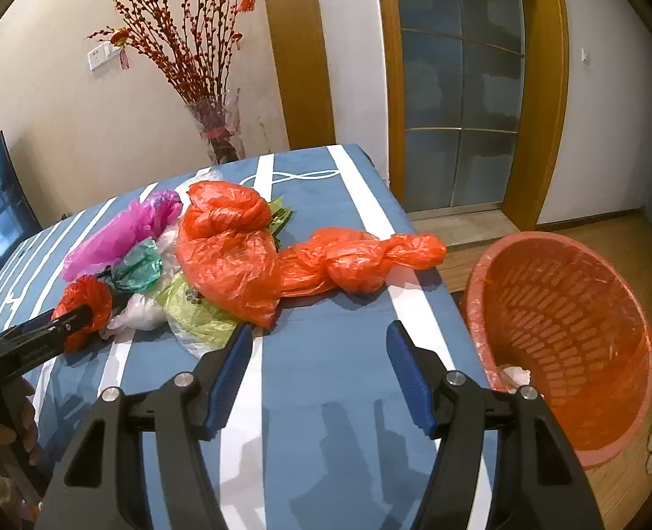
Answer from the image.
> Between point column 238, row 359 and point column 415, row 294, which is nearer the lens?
Point column 238, row 359.
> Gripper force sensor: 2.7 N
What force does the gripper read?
The gripper force sensor reads 2.7 N.
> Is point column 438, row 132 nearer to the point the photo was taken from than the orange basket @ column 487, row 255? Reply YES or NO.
NO.
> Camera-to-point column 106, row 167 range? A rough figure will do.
76 cm.
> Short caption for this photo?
Colourful plastic bags on a striped tablecloth
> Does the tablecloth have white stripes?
Yes, it has white stripes on blue.
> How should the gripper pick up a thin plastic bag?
Pinch a bunched-up part of the bag and lift slowly so it doesn't tear or slip.
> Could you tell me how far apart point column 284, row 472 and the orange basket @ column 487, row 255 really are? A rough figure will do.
26 cm.
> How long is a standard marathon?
A standard marathon is 42.195 kilometres long.
